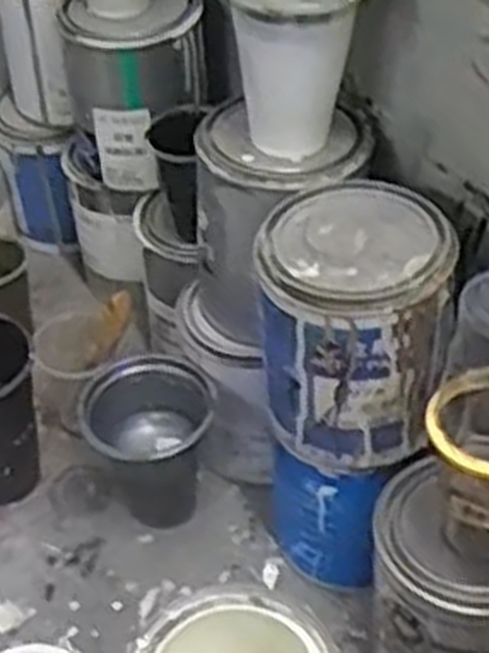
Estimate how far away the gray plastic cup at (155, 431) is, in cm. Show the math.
Opposite edges: (150, 354), (150, 527)
True size ~ 12.1 cm
Size in the image = 527 - 354 = 173 px
Focal length ~ 1150 px
Depth = focal length * true size / size in the image = 1150 * 12.1 / 173 = 80.4 cm
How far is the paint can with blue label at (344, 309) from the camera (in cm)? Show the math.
Opposite edges: (355, 178), (355, 471)
True size ~ 17.1 cm
Size in the image = 471 - 178 = 293 px
Depth = focal length * true size / size in the image = 1150 * 17.1 / 293 = 67.1 cm
